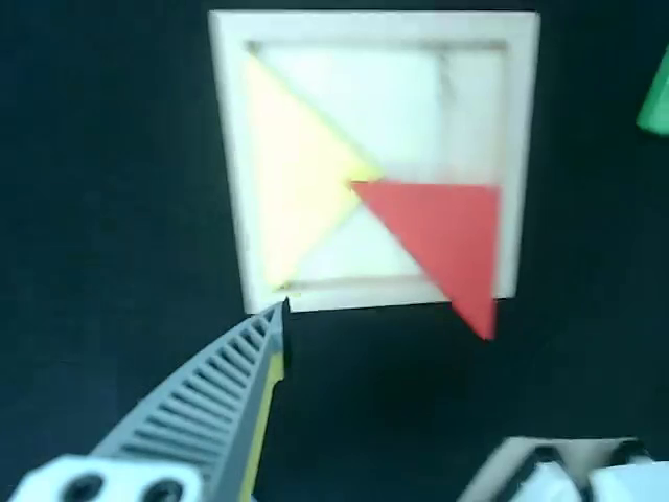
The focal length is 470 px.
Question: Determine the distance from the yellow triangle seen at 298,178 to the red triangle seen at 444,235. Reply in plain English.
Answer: Measured in 3D, the distance from the yellow triangle seen at 298,178 to the red triangle seen at 444,235 is 68 mm.

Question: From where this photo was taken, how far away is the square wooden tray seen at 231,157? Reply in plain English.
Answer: From where the picture was taken, the square wooden tray seen at 231,157 is about 195 mm away.

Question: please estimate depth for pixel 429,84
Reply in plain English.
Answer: From the lens, pixel 429,84 is about 194 mm away.

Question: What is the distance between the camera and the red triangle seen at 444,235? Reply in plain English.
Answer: Along the camera's viewing axis, the red triangle seen at 444,235 is 206 mm out.

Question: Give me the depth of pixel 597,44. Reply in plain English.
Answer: From the lens, pixel 597,44 is about 189 mm away.

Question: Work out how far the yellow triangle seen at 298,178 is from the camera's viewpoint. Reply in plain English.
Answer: The yellow triangle seen at 298,178 appears at a camera distance of 198 mm.

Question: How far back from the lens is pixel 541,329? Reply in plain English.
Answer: Relative to the camera, pixel 541,329 sits at a depth of 227 mm.

